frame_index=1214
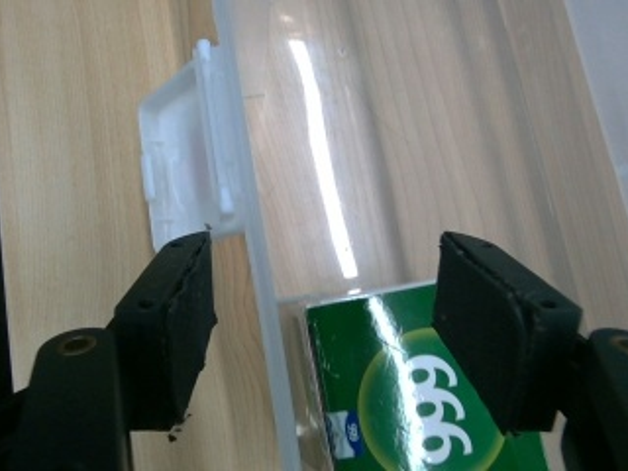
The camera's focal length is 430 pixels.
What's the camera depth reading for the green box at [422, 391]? Roughly 150 millimetres.
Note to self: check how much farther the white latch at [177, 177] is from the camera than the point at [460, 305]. The white latch at [177, 177] is farther by 80 millimetres.
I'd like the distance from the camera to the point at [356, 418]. 147 millimetres.
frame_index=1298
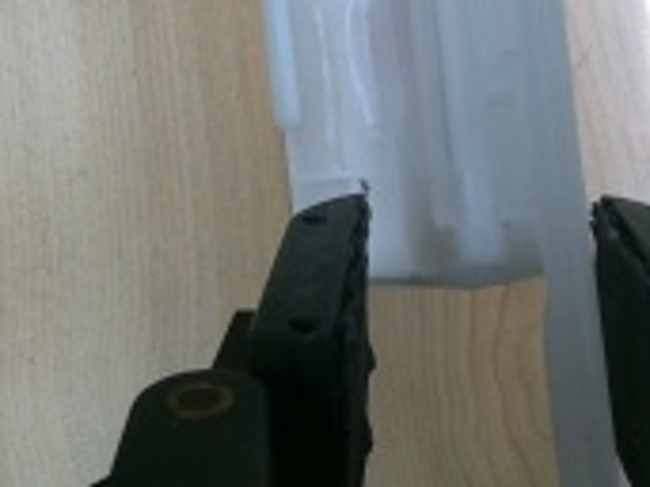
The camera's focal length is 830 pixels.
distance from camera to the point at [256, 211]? That's 180 millimetres.
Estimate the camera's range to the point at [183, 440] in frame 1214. Somewhere near 210 millimetres.
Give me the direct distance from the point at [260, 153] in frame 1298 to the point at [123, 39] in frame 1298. Just about 39 millimetres.
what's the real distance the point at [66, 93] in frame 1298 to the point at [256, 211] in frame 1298 They're about 50 millimetres apart.
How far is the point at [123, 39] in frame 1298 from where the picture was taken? Maybe 184 millimetres.
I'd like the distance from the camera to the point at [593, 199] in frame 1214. About 265 millimetres.
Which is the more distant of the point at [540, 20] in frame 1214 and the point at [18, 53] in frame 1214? The farther one is the point at [540, 20] in frame 1214.
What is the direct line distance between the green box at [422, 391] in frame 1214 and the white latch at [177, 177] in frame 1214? ~123 millimetres
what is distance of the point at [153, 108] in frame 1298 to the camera I'd say 183 millimetres.
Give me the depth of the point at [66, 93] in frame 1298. It's about 187 millimetres away.
